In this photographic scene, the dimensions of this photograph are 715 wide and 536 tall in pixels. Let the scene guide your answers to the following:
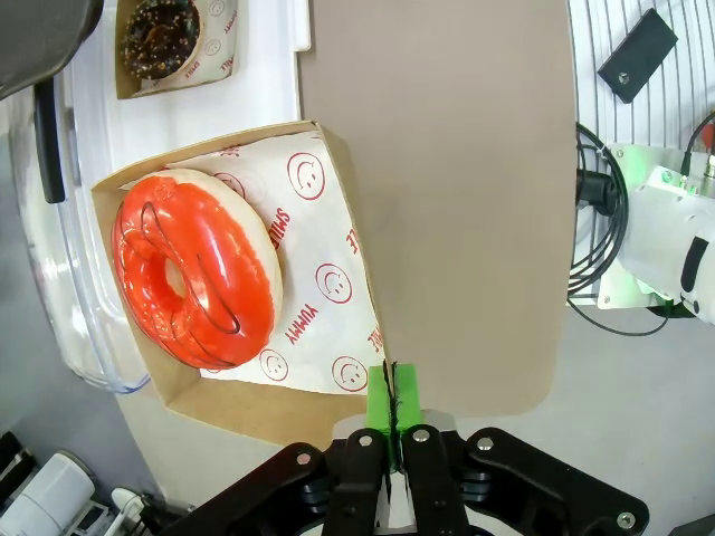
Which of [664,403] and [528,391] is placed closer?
[528,391]

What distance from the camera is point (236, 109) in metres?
0.361

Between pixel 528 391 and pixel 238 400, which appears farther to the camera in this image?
pixel 528 391

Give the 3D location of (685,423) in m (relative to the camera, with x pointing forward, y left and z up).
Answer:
(1.193, -1.363, -0.622)

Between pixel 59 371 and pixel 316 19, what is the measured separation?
2344 mm

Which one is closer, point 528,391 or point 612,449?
point 528,391

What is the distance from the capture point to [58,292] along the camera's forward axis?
0.254 m

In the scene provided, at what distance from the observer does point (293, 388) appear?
0.696ft

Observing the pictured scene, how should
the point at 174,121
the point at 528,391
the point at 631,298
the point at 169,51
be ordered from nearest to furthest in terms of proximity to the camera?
the point at 169,51 < the point at 174,121 < the point at 528,391 < the point at 631,298

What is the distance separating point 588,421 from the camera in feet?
4.031

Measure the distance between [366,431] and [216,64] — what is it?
1.176 feet

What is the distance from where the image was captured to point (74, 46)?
0.140m

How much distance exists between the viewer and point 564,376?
1.173 metres

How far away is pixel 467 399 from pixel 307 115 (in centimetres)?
35.6

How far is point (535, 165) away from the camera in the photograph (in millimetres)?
349

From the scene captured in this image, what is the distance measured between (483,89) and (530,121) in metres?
0.053

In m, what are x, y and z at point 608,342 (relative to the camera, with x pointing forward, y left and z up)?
(1.111, -0.805, -0.219)

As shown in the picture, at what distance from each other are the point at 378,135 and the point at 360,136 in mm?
17

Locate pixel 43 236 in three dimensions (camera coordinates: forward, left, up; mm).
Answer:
(234, 231, 28)

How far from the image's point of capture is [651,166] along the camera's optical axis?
17.01 inches

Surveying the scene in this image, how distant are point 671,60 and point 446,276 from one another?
47.2 centimetres

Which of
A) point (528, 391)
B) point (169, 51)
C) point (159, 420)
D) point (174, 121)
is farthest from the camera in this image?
point (159, 420)

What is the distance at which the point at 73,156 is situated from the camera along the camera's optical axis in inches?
15.37
